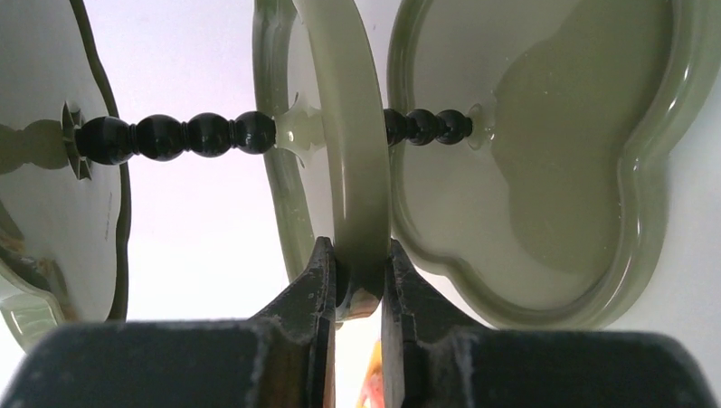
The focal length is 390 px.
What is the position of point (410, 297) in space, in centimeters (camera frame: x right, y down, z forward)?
(1.1, 2.1, 8.9)

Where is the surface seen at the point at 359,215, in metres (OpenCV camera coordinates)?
(0.000, 0.004, 0.118)

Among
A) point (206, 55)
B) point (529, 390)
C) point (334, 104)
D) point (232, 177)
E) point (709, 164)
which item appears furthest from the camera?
point (232, 177)

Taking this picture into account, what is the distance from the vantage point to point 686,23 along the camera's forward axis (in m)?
0.149

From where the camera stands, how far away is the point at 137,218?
61.0 cm

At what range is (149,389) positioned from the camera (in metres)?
0.031

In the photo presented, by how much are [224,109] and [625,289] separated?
551 millimetres

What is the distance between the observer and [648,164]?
0.174 metres

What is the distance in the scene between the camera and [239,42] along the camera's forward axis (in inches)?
21.55

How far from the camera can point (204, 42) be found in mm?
531

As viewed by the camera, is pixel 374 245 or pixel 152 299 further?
pixel 152 299

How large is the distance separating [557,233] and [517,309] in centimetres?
6.2

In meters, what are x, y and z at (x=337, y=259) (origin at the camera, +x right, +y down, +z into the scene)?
(-0.007, 0.017, 0.123)

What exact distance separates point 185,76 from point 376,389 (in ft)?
1.540

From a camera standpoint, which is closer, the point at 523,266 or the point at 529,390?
the point at 529,390

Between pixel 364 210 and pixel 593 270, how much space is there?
161mm

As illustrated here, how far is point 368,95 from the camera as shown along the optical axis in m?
0.120

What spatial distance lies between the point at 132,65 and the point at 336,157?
51.5 centimetres

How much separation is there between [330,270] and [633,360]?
84mm

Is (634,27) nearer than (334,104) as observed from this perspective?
No

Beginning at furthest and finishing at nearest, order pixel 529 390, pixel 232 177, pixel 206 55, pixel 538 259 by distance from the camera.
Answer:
pixel 232 177 > pixel 206 55 > pixel 538 259 > pixel 529 390

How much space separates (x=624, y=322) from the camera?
0.624 feet

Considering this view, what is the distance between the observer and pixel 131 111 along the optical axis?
53.5 centimetres
